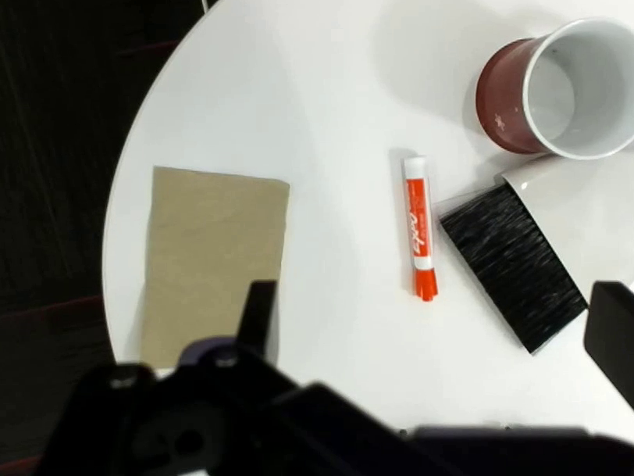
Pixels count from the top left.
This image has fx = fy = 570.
pixel of the black brush:
(514, 266)
the surface at (1, 292) → the brown paper sheet at (213, 259) length (cm):
89
red mug cup position in the image:
(505, 98)
